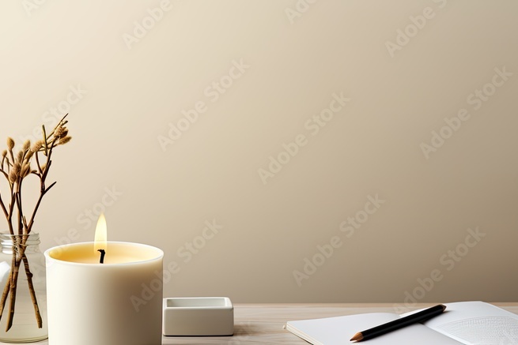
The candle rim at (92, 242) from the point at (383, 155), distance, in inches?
about 18.8 in
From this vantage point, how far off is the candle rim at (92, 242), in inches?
about 32.3 in
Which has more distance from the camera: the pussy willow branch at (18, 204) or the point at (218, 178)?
the point at (218, 178)
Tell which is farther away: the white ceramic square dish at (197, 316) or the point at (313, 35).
the point at (313, 35)
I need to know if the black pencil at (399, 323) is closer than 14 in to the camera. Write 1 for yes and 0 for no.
0
